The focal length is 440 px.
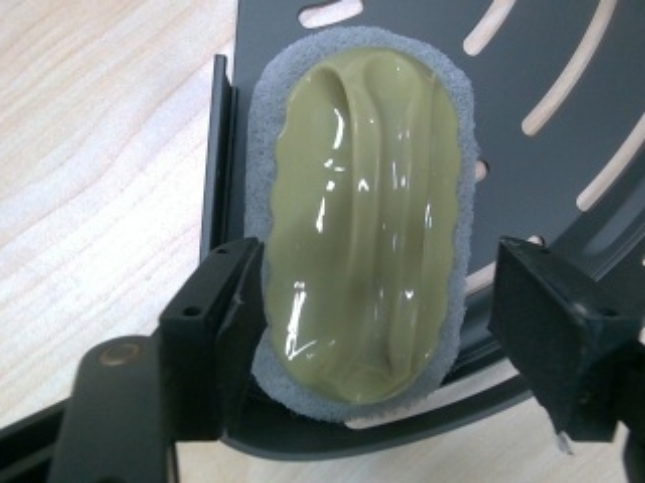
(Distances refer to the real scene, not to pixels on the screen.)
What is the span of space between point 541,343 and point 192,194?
0.130 metres

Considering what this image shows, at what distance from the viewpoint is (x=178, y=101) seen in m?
0.164

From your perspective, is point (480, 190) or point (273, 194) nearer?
point (273, 194)

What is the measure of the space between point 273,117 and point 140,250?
73 mm

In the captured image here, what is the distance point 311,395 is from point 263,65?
0.122 meters

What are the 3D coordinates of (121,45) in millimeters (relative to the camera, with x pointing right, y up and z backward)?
(-73, 71, -160)

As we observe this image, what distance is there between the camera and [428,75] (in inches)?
5.36

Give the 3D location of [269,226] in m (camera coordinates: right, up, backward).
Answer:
(-0.017, 0.005, -0.142)

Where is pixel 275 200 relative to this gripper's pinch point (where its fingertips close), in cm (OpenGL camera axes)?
(-2.8, 2.0, -2.5)

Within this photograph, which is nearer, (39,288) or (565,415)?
(565,415)

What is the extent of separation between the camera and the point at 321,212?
133 millimetres

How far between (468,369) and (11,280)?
0.598ft

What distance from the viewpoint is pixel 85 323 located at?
168 millimetres

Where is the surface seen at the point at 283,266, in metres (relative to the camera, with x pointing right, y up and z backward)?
(-0.012, -0.008, -0.137)

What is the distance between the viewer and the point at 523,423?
7.48 inches

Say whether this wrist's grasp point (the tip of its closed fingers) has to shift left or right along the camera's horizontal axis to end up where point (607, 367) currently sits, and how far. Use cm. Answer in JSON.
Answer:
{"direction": "right", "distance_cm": 3.4}

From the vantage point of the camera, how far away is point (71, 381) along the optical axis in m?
0.169

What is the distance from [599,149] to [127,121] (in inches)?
7.48

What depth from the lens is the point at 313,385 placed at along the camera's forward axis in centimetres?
13.8

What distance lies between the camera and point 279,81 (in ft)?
0.477

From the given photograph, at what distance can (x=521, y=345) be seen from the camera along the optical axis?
9.1cm

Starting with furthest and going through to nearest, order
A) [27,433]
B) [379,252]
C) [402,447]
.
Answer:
[402,447], [379,252], [27,433]

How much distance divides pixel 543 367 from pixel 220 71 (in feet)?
0.369

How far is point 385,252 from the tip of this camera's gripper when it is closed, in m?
0.020

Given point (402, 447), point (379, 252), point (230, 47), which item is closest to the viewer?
point (379, 252)

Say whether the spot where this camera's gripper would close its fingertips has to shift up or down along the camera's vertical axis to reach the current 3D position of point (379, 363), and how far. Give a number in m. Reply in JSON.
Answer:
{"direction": "down", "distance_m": 0.030}

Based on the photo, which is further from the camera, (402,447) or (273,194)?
(402,447)
